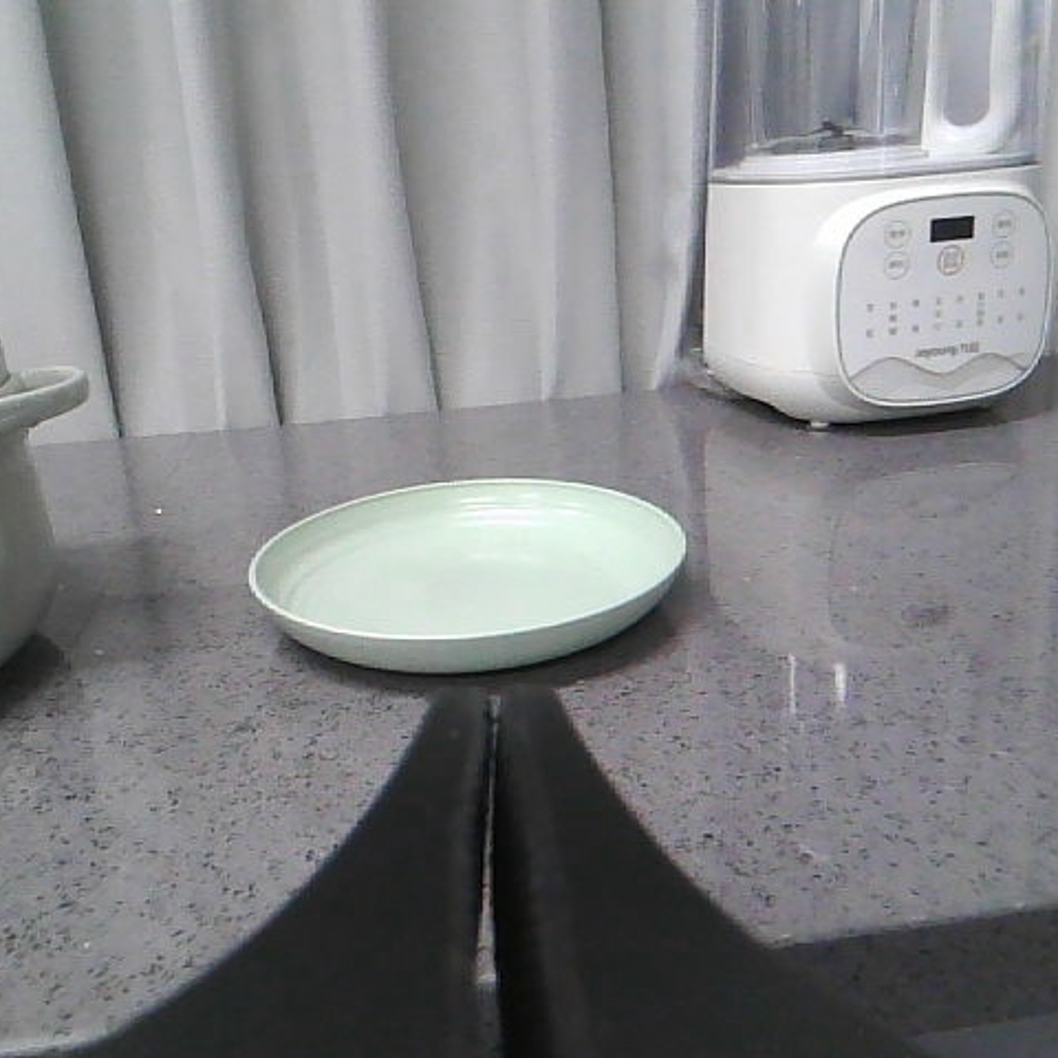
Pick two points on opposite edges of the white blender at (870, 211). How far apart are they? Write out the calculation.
Physical size ≈ 22.0 cm
Opposite edges: (708, 211), (1041, 211)
Size in the image = 1041 - 708 = 333 px
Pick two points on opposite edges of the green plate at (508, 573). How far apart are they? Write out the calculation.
Physical size ≈ 18.9 cm
Opposite edges: (252, 588), (679, 564)
Size in the image = √((679 - 252)² + (588 - 564)²) = 428 px
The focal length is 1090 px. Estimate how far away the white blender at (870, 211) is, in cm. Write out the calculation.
Depth = focal length × physical size / size in the image = 1090 × 22.0 / 333 = 72.0 cm
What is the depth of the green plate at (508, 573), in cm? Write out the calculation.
Depth = focal length × physical size / size in the image = 1090 × 18.9 / 428 = 48.1 cm
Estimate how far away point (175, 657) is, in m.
0.482
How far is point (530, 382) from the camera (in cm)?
91.7
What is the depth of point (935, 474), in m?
0.656
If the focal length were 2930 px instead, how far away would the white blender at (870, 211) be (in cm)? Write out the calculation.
Depth = focal length × physical size / size in the image = 2930 × 22.0 / 333 = 193.6 cm
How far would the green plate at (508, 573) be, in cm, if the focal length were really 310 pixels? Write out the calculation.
Depth = focal length × physical size / size in the image = 310 × 18.9 / 428 = 13.7 cm
